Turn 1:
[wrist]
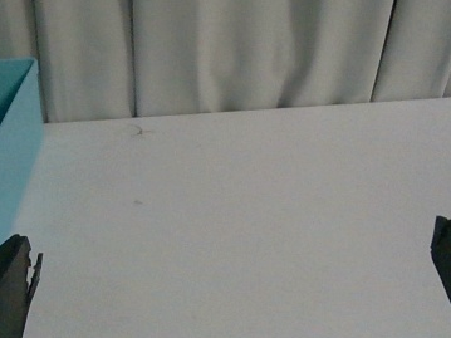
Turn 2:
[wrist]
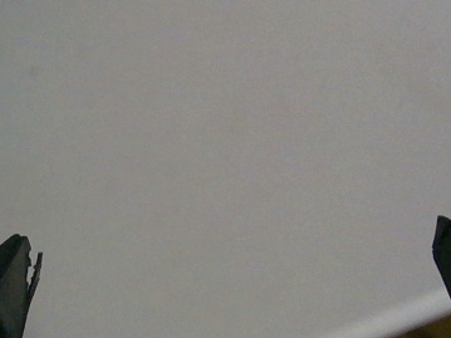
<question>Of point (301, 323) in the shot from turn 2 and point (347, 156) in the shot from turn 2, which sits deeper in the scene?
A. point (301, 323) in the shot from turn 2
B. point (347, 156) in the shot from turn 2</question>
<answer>B</answer>
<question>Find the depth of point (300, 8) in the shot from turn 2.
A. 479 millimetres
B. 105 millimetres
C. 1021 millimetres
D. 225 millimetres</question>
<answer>A</answer>
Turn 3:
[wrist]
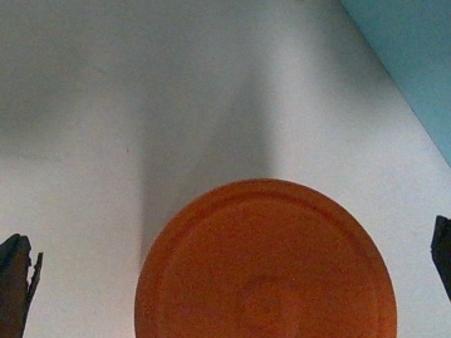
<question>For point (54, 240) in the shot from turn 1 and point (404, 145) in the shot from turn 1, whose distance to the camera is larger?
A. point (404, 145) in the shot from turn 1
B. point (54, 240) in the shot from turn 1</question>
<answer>A</answer>
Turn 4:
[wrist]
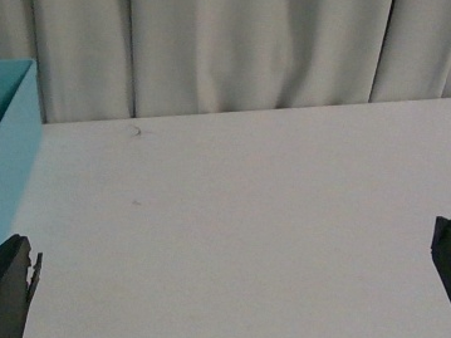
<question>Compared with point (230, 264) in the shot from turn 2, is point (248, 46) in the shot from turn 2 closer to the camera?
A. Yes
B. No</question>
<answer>B</answer>
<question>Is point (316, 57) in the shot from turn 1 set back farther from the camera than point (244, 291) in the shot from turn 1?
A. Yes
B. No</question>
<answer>A</answer>
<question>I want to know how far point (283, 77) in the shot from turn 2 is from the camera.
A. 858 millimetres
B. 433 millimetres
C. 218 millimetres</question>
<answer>B</answer>
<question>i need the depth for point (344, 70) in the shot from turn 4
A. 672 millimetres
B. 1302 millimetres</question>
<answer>A</answer>
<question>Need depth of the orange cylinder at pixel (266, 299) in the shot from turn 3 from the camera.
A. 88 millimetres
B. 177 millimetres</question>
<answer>A</answer>
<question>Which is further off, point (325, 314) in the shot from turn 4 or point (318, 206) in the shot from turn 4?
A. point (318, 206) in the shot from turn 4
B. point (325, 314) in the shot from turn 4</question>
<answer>A</answer>
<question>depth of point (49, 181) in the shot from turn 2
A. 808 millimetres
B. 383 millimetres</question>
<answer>B</answer>
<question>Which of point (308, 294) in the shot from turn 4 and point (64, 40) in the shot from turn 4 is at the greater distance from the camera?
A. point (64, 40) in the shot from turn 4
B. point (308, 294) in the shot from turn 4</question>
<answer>A</answer>
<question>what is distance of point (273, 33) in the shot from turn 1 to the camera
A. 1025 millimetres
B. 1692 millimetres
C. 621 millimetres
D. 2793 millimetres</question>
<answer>C</answer>
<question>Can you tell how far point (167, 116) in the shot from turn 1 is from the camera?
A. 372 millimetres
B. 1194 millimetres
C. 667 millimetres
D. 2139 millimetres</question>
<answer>C</answer>
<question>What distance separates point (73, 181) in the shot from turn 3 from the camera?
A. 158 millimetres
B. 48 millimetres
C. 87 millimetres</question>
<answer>A</answer>
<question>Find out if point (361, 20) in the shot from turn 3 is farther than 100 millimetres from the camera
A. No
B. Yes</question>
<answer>B</answer>
